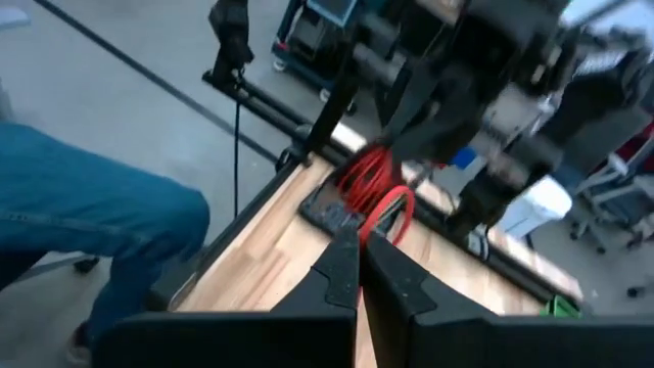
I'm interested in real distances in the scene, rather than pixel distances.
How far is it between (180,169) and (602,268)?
3499 mm

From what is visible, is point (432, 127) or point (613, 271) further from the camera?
point (613, 271)

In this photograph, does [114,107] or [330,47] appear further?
[330,47]

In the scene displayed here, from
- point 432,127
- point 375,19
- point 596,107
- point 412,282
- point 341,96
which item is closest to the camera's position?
point 412,282

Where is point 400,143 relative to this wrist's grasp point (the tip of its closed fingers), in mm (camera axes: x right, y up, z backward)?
(36, 46, -109)

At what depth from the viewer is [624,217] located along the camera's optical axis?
297.9cm

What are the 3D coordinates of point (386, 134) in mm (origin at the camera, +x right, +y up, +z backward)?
(38, 34, -220)

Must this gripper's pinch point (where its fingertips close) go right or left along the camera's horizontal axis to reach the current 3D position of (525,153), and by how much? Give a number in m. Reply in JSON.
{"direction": "right", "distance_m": 0.128}

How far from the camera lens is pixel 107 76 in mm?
1669

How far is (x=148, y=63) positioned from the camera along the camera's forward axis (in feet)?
6.199

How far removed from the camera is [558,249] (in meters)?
2.748

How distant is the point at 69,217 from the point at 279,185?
0.330 m

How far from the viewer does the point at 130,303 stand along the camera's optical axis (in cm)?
63.7

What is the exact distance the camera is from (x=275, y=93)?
2300 millimetres

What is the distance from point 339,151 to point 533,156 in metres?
0.523

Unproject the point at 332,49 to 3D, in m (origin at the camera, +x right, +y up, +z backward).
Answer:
(0.028, 1.017, -2.469)

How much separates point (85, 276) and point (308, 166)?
32.55 inches

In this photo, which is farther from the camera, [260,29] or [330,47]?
[260,29]

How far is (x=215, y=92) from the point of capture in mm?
2001

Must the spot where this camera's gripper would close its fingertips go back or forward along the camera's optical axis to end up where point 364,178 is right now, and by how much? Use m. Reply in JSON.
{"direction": "forward", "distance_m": 0.090}

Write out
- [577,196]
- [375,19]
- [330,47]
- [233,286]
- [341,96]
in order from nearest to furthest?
[375,19] → [233,286] → [341,96] → [330,47] → [577,196]

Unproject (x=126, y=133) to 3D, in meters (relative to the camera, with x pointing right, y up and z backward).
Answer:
(-0.913, 0.235, -1.480)

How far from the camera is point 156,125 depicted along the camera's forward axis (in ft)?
5.252

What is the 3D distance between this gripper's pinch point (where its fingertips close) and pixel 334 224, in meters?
0.456

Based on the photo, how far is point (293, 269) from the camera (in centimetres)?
48.3

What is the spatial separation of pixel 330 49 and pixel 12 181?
228.1 cm
